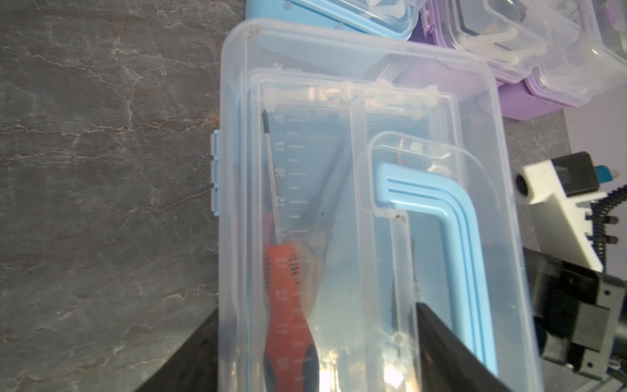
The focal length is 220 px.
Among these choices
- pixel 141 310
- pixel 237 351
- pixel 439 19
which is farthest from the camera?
pixel 439 19

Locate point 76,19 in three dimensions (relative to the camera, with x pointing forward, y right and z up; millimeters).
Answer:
(167, -182, 124)

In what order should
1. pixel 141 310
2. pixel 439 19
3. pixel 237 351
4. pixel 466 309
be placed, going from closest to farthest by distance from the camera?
1. pixel 237 351
2. pixel 466 309
3. pixel 141 310
4. pixel 439 19

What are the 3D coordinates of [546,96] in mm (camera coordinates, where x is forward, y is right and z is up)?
(293, 311, 122)

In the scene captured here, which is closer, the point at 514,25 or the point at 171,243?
the point at 171,243

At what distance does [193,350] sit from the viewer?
0.068 m

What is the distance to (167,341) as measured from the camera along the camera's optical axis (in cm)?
16.2

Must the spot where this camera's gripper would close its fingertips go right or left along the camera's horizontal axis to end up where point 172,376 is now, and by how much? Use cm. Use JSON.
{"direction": "left", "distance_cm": 3.9}

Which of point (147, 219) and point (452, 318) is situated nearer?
point (452, 318)

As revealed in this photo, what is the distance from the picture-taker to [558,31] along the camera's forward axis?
241 mm

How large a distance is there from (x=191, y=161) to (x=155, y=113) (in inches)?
1.77

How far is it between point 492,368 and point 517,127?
0.445 meters

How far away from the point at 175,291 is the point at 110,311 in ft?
0.131

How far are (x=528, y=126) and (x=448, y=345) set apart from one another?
50.7 cm

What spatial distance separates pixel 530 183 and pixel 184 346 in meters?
0.218

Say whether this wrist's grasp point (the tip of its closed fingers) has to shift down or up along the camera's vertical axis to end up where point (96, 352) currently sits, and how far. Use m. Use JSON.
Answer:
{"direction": "down", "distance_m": 0.050}

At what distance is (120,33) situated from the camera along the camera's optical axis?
0.177m

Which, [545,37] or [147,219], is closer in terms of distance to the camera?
[147,219]

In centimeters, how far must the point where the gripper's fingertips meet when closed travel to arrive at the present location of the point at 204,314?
12.3

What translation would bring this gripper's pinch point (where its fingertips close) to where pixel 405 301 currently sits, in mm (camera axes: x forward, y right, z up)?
(7, 42, 3)

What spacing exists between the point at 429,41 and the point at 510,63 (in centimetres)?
10.9

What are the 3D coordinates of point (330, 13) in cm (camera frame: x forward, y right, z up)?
(17.7, 1.3, 13.6)

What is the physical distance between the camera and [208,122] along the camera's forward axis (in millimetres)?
192

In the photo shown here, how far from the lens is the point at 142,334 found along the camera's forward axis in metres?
0.157

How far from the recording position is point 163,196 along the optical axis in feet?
0.567

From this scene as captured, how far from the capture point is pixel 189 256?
0.571 ft

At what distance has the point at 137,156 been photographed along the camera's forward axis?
0.170 metres
